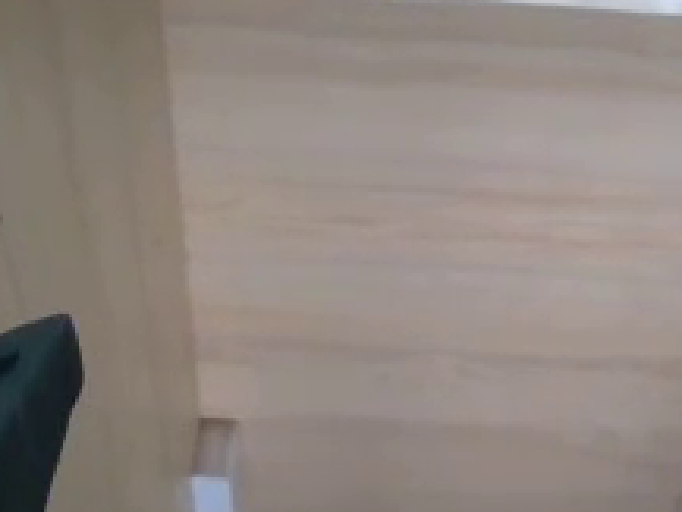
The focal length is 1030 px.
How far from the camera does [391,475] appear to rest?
3.864 feet

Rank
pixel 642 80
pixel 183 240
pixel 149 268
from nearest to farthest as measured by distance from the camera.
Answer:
pixel 149 268 < pixel 642 80 < pixel 183 240

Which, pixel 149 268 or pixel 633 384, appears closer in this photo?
pixel 149 268

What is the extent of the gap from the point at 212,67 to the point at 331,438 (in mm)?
452

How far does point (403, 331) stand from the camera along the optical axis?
3.397 feet

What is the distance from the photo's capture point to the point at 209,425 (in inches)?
43.53

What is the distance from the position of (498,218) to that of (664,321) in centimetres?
21.4

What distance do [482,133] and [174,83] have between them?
0.253 metres

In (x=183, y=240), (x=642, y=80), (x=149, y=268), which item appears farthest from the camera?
(x=183, y=240)

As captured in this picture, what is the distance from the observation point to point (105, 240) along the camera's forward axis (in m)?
0.617

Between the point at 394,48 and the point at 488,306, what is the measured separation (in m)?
0.285

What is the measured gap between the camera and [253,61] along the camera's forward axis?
0.860m

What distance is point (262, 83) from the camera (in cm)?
87.2

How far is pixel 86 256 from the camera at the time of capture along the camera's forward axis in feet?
1.828

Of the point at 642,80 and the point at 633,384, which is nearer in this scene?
the point at 642,80

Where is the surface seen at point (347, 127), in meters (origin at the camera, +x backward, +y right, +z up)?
(-0.894, 0.009, 0.103)

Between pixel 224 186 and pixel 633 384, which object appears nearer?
pixel 224 186

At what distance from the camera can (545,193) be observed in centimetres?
93.0

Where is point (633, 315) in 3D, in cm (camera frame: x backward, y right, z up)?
(-101.5, 29.0, -6.0)

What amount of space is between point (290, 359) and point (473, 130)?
313 mm

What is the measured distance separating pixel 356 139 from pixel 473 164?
0.335ft

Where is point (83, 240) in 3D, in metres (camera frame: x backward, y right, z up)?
(-0.558, -0.131, 0.006)

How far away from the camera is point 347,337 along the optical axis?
104.4 centimetres
